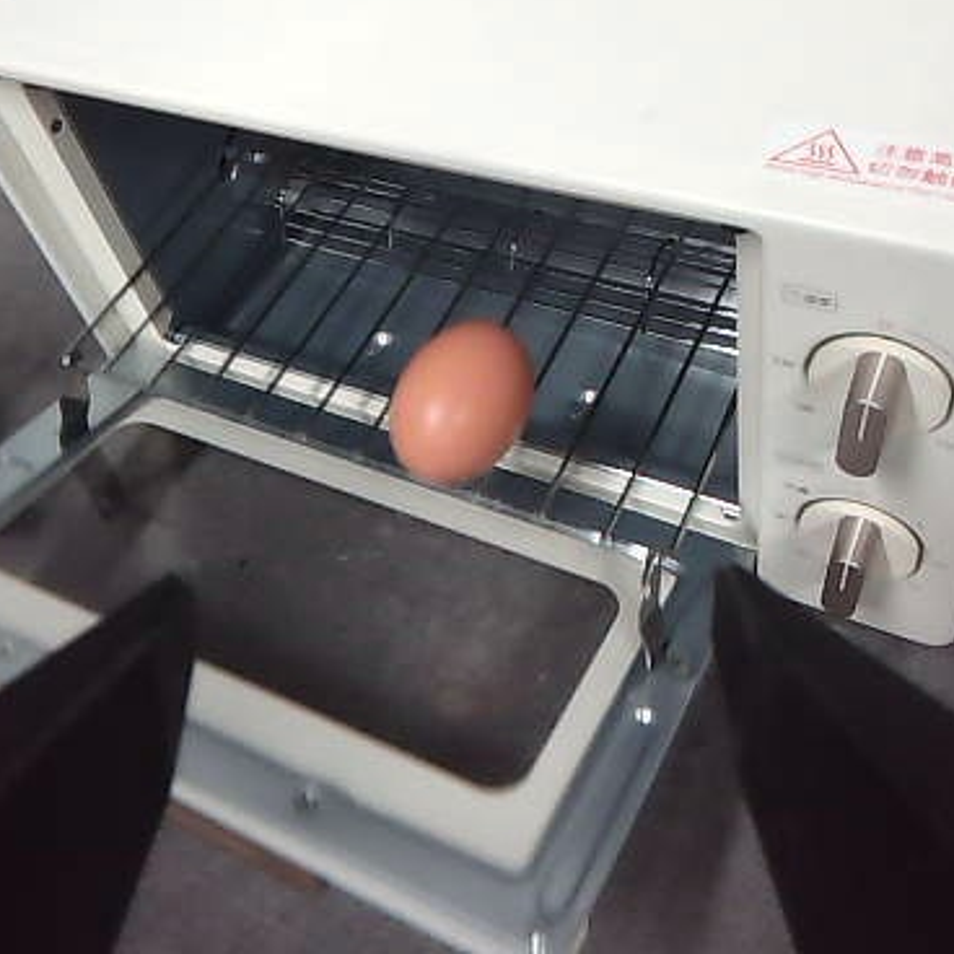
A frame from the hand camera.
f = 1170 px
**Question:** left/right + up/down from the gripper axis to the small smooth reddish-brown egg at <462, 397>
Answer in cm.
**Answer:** The gripper should go 0.3 cm to the right and 8.6 cm down.

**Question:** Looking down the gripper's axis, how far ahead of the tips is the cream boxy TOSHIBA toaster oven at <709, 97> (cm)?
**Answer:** Estimated 20.7 cm.

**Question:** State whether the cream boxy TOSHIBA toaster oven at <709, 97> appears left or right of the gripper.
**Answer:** Should be right.

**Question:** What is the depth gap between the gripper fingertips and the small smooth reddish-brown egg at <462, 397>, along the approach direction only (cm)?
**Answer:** Approximately 24.1 cm.

